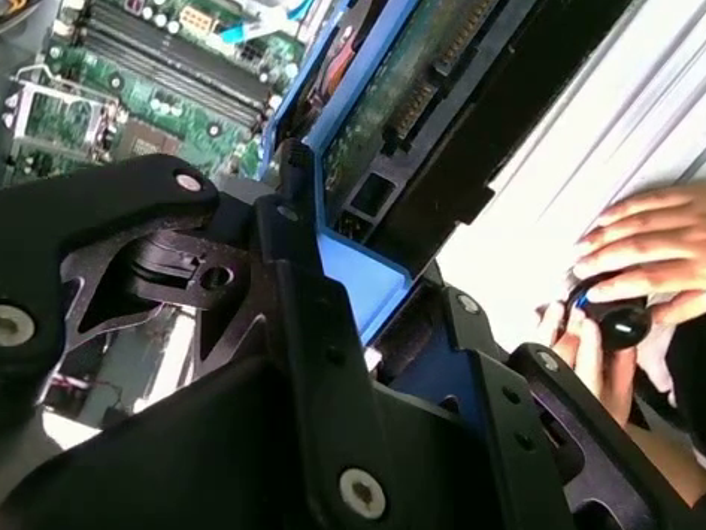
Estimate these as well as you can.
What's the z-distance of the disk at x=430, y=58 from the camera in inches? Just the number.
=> 5.0
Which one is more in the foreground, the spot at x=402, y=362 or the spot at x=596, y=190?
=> spot at x=402, y=362
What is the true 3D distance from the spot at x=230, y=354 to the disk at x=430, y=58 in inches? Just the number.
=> 3.0
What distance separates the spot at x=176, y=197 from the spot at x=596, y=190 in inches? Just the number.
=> 17.1
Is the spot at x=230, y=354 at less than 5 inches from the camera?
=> Yes.
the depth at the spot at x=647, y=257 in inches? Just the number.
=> 17.9
